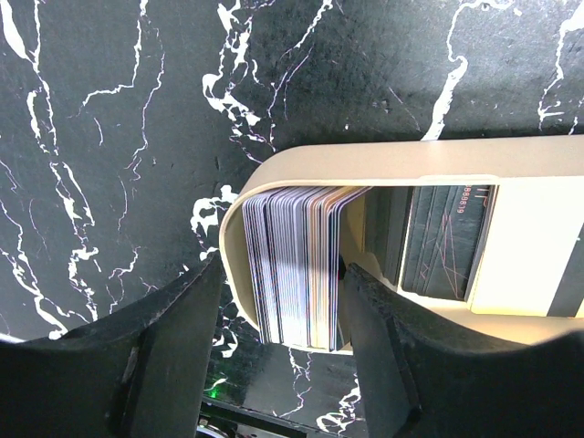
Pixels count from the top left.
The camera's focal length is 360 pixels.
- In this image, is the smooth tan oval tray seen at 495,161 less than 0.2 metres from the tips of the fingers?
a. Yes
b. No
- a
